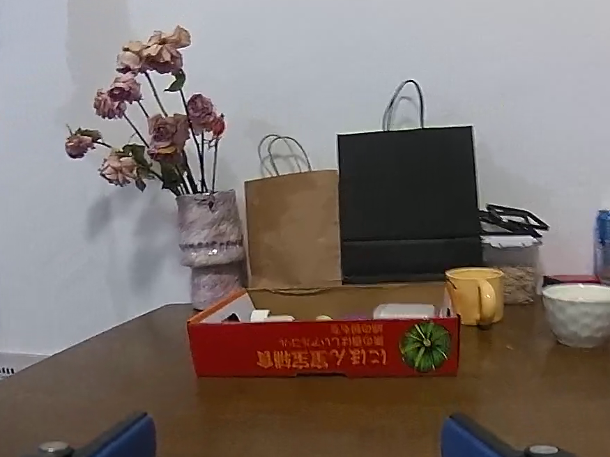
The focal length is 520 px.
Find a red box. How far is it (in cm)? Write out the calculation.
Pixel: (351, 343)
Edge pixels: (189, 336), (459, 328)
Apparent size = √((459 − 189)² + (336 − 328)²) = 270 px
Actual size ≈ 32.1 cm
Depth = focal length × actual size ÷ apparent size = 520 × 32.1 ÷ 270 = 61.8 cm
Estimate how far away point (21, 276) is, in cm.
133.4
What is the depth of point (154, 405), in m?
0.558
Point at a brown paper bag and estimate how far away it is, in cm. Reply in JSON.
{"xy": [293, 243], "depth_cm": 101.5}
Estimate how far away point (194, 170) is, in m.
1.061
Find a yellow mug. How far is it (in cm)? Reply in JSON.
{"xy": [475, 287], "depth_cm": 75.9}
